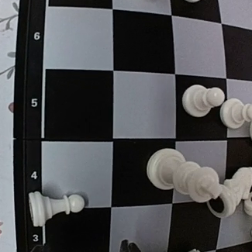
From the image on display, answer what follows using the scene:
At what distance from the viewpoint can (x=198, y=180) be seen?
9.1cm

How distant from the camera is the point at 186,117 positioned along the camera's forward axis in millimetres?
131

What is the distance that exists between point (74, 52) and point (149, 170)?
0.065 meters

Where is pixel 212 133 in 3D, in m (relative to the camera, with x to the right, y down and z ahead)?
(0.046, 0.004, 0.135)

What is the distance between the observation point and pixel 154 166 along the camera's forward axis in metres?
0.121

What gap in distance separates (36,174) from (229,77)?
11.2 cm

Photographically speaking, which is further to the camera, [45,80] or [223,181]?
[223,181]

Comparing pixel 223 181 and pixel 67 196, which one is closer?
pixel 67 196

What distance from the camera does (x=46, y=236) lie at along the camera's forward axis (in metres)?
0.115

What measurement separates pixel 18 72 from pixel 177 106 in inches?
3.05

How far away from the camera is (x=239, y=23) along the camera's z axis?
140 mm

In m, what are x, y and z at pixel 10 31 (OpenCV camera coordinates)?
(-0.060, -0.051, 0.124)

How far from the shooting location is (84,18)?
11.8 cm

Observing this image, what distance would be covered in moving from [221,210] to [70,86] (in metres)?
0.095

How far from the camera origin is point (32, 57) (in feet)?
0.370

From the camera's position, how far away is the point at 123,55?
4.84 inches

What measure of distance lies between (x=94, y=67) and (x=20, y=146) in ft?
0.163

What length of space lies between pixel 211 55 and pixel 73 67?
7.3 cm

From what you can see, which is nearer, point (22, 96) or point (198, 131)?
point (22, 96)

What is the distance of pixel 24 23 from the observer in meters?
0.112

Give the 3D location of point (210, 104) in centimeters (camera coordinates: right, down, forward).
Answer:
(3.7, -0.9, 11.3)
